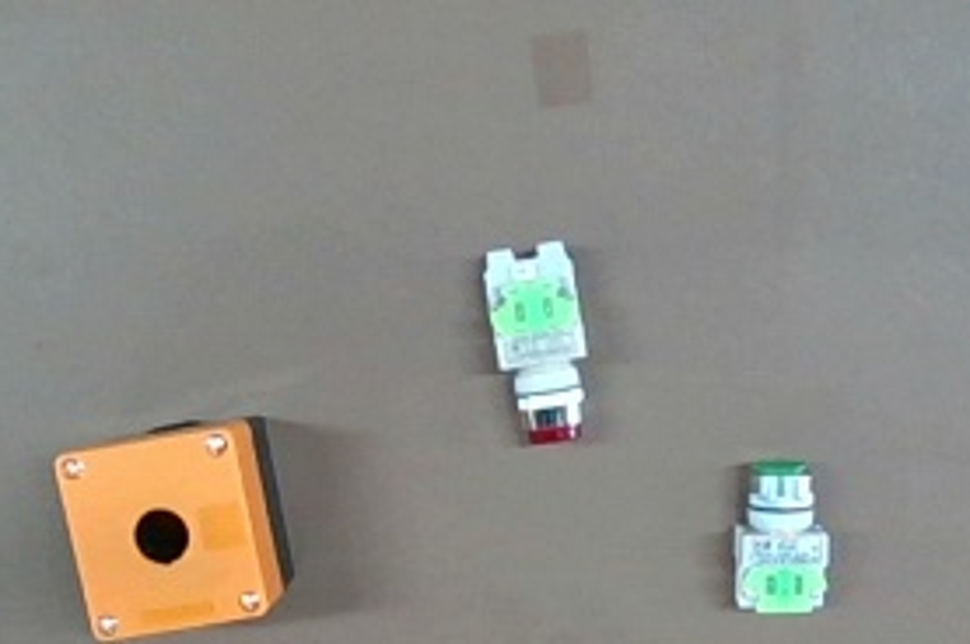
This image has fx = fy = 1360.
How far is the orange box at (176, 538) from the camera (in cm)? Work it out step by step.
True span ≈ 7.7 cm
Endpoints: (157, 433), (193, 626)
Apparent span = √((193 - 157)² + (626 - 433)²) = 196 px
Distance from the camera = focal length · true span / apparent span = 1360 · 7.7 / 196 = 53.4 cm
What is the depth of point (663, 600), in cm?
61.0
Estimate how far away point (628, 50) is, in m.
0.569
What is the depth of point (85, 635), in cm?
60.2
